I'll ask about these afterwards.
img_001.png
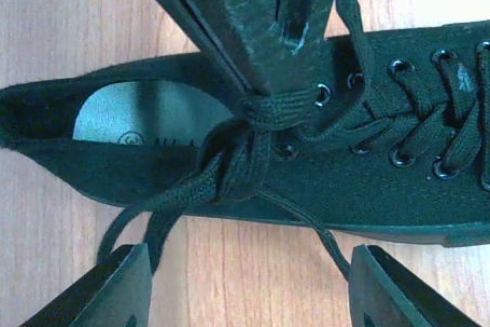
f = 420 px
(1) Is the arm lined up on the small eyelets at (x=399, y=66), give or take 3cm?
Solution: Nope
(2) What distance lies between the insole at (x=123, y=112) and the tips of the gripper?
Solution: Approx. 12.1cm
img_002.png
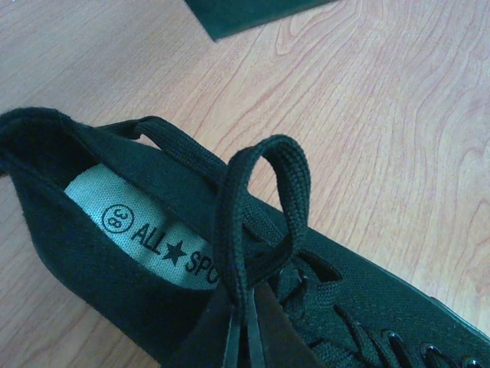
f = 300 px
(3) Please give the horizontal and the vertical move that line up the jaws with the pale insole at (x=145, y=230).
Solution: Left 3.3cm, up 1.5cm
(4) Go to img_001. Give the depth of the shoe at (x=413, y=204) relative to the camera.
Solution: Approx. 15.9cm
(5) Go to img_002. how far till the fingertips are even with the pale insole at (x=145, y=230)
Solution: Approx. 1.3cm
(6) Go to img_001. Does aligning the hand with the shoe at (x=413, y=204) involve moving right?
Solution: Yep
